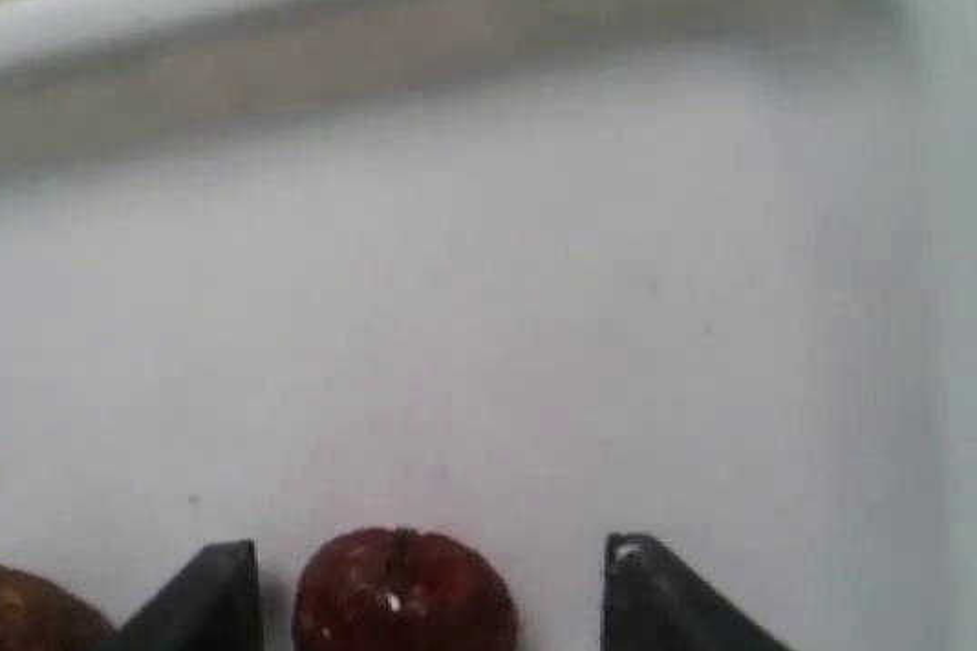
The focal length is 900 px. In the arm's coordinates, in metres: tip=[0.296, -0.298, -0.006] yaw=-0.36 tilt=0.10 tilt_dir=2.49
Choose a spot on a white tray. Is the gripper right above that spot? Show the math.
White tray: at (665, 288)
Where the gripper would land: (432, 604)
Offset right in the picture ≈ 0.028 m
Offset up in the picture ≈ 0.043 m
Picture right, in the arm's axes = (cos(yaw), sin(yaw)) = (cos(-0.36), sin(-0.36)) = (0.936, -0.352)
Picture up, in the arm's axes = (-sin(yaw), cos(yaw)) = (0.352, 0.936)
Move = offset right · picture right + offset up · picture up = 0.028 · (0.936, -0.352) + 0.043 · (0.352, 0.936) = (0.041, 0.030) m
Target = tip + move = (0.296, -0.298) + (0.041, 0.030) = (0.337, -0.268) m
Length of the move = √(0.041² + 0.030²) = 0.051 m
Lined up (within 0.02 m)? 0.051 ≥ 0.02, so no
